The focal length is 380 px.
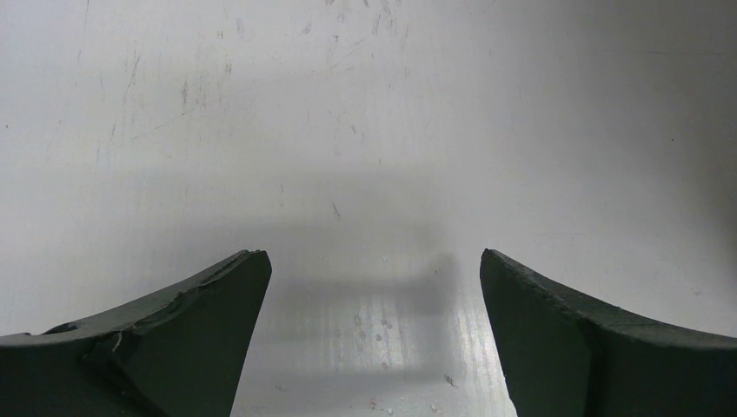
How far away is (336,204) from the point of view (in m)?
0.187

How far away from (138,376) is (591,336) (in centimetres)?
8.9

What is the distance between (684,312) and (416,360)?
13.4 cm

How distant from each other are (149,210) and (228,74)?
3.36 inches

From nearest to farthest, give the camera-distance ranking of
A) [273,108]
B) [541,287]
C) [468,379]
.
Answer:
1. [541,287]
2. [468,379]
3. [273,108]

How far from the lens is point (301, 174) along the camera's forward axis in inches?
7.52

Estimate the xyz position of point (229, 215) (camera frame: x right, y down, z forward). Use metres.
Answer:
(-0.069, 0.001, 0.180)

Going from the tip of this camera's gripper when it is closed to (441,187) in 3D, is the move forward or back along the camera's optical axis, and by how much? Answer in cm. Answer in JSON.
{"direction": "forward", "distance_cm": 4.6}

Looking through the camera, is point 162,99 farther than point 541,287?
Yes

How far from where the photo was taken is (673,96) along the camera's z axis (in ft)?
0.768

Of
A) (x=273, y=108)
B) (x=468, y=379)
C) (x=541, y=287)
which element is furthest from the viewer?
(x=273, y=108)

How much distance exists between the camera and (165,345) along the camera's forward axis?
0.081m

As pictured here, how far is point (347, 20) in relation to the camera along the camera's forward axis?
228 mm

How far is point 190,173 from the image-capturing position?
7.30 inches

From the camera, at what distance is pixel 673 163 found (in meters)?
0.215

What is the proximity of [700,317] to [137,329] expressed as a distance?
23.3 centimetres

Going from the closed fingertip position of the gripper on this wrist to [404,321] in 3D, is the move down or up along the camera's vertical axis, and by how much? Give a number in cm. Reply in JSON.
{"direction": "down", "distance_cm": 3.1}

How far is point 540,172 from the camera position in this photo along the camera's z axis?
0.669ft

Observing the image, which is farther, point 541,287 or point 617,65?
point 617,65

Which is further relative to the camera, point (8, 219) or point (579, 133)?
point (579, 133)

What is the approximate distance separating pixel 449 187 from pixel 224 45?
0.494 ft

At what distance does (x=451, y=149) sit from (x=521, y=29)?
0.106m

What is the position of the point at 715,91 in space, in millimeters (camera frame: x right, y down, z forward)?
(219, -77, 239)

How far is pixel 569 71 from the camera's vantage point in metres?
0.232

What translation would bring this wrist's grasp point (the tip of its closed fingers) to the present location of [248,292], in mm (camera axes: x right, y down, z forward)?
(-43, 10, -16)

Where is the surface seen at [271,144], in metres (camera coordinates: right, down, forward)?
(-0.053, -0.035, 0.195)

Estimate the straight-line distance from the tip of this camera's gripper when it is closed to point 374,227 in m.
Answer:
0.037
